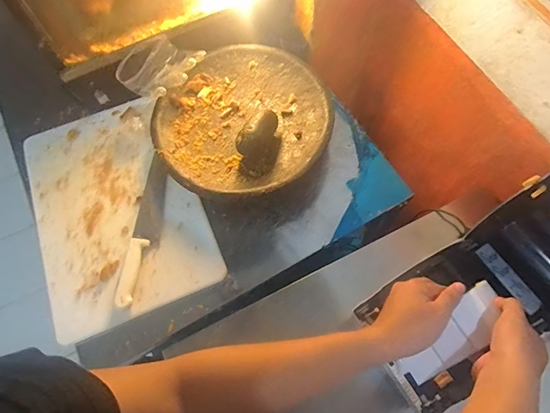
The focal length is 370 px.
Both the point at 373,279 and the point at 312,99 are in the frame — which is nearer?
the point at 373,279

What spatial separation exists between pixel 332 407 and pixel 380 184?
0.402 metres

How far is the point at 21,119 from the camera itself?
0.783 meters

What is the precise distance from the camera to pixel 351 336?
1.412ft

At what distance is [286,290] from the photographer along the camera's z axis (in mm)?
655

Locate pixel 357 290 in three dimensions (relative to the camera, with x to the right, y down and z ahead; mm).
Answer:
(145, 149, 659)

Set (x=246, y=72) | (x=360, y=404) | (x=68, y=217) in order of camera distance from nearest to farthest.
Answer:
(x=360, y=404), (x=68, y=217), (x=246, y=72)

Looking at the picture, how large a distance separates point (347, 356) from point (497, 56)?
49.9 cm

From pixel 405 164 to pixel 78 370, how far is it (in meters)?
0.831

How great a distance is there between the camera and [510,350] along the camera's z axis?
1.265ft

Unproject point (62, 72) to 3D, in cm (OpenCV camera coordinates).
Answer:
(-40.8, -25.7, 71.5)

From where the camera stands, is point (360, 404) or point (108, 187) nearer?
point (360, 404)

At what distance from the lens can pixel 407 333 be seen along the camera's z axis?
0.429 meters

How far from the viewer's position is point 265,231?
2.273 ft

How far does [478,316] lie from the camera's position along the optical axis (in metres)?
0.469

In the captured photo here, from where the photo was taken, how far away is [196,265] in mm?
658

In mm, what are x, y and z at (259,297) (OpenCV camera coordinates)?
(-27, 159, 651)

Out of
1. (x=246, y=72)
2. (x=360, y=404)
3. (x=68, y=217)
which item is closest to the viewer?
(x=360, y=404)

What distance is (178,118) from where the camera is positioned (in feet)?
2.379

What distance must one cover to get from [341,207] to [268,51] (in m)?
0.367

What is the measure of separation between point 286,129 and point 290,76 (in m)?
0.124

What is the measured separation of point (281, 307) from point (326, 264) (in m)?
0.109

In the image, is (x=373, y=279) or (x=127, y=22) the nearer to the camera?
(x=373, y=279)
